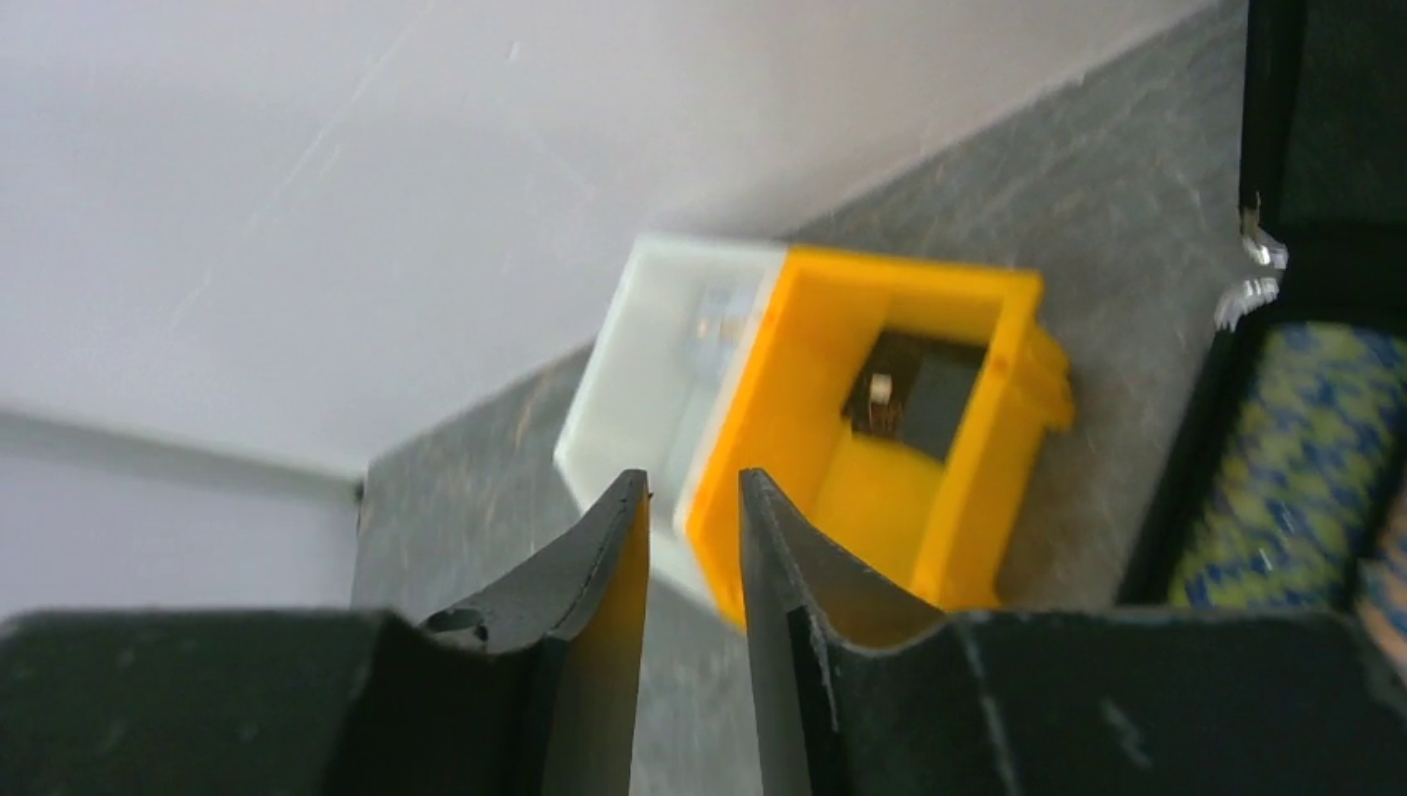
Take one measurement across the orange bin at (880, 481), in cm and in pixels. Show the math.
True span ≈ 13.0 cm
Edge pixels: (737, 391), (1021, 500)
Span in pixels = sqrt((1021 - 737)^2 + (500 - 391)^2) = 304 px
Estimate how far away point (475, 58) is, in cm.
33.1
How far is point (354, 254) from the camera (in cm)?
45.7
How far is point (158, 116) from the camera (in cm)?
34.9
